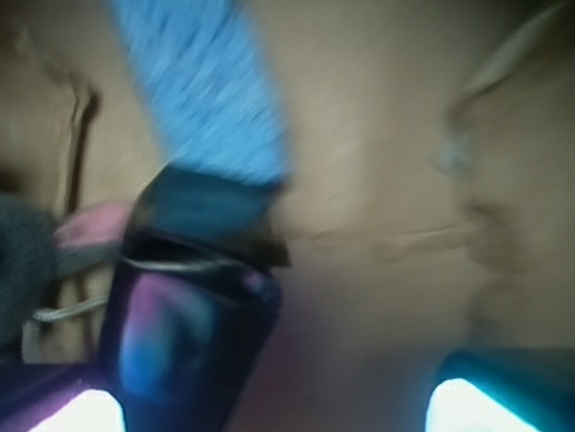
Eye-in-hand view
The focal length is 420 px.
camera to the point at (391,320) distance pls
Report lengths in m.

Approximately 0.110 metres

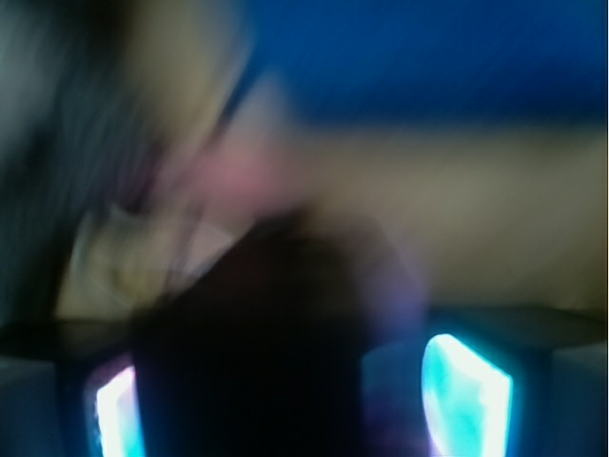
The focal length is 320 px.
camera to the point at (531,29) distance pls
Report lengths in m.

Approximately 0.063 metres

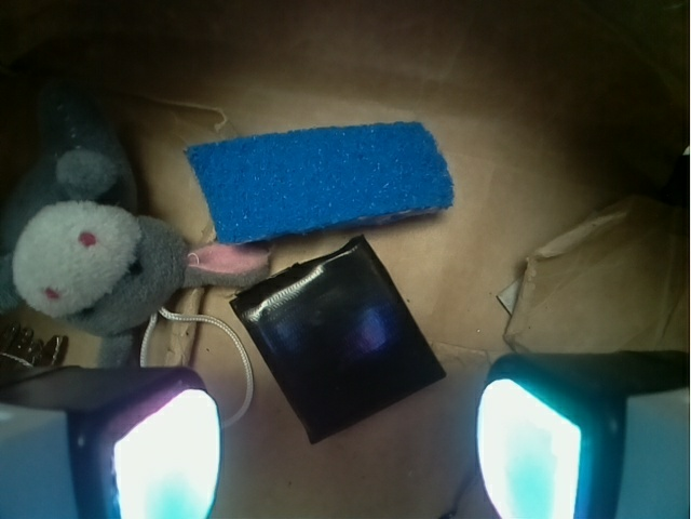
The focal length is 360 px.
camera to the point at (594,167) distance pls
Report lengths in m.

Approximately 0.116 metres

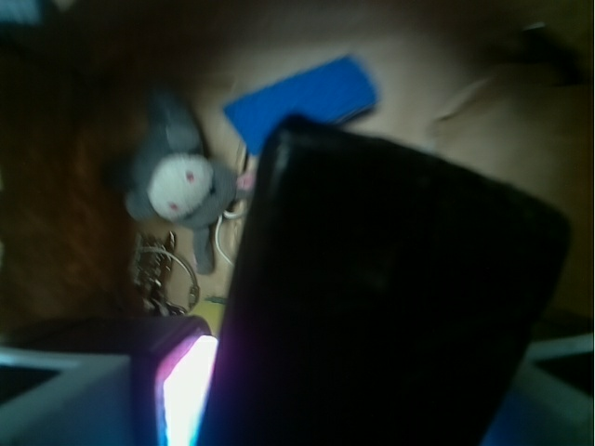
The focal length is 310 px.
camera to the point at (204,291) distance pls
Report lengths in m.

Approximately 0.177 metres

